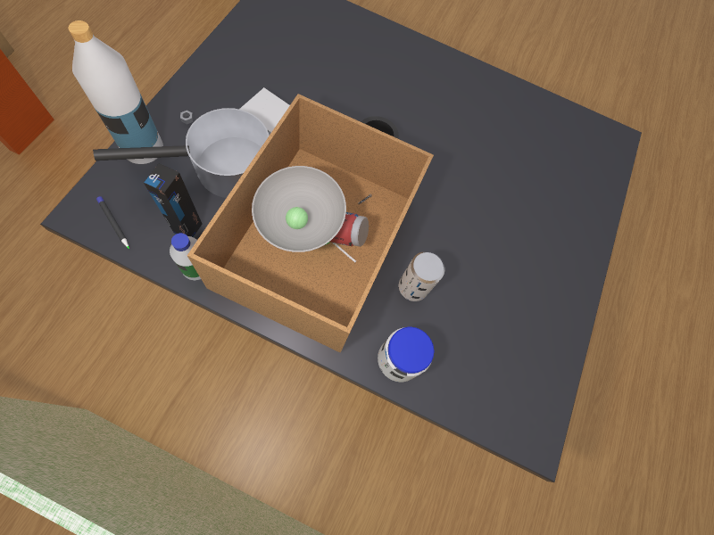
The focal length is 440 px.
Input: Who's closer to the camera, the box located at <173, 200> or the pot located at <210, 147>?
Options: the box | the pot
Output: the box
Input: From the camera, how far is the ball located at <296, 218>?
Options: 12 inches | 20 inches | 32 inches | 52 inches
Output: 32 inches
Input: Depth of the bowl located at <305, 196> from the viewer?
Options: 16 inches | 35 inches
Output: 35 inches
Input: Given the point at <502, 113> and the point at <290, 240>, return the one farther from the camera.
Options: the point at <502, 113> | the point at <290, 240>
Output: the point at <502, 113>
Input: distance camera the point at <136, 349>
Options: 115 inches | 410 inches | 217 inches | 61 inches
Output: 61 inches
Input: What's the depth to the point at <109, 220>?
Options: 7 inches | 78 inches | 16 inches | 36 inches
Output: 36 inches
